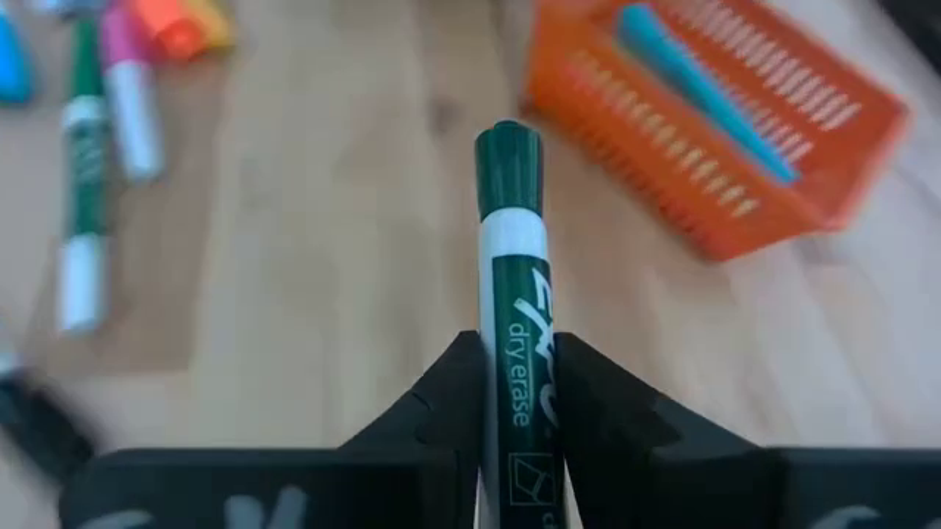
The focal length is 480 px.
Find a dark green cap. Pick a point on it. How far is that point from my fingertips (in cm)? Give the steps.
Where the fingertips would meet: pixel (518, 348), depth: about 10.9 cm
Dark green cap: pixel (507, 144), depth: about 11.5 cm
Ahead = object depth - fingertip depth = 11.5 - 10.9 = 0.6 cm
Right of the fingertips: about -0.2 cm
Down from the fingertips: about -4.8 cm
Distance = sqrt(ahead^2 + right^2 + down^2) = sqrt(0.6^2 + (-0.2)^2 + (-4.8)^2) = 4.8 cm
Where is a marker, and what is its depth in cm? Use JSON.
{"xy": [524, 469], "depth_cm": 8.4}
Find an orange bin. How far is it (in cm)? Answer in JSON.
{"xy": [831, 119], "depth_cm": 23.2}
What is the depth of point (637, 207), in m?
0.225
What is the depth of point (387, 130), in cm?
21.3
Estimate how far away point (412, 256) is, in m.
0.186
